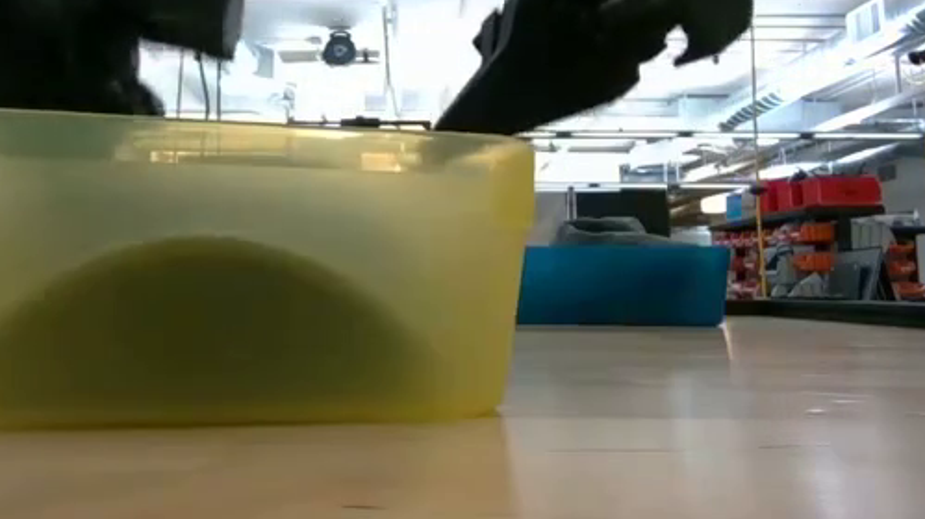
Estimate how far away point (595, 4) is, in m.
0.234
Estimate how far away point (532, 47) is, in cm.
25.4
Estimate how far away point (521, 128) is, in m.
0.256
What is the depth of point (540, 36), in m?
0.245
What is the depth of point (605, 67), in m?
0.238
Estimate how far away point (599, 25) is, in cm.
23.2
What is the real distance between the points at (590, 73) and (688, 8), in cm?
5.8
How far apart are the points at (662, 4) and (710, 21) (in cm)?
1.5
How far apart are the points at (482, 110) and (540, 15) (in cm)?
4.4
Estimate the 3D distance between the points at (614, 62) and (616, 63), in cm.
0.1
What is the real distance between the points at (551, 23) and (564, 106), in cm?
3.6
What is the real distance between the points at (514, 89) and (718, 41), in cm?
8.8
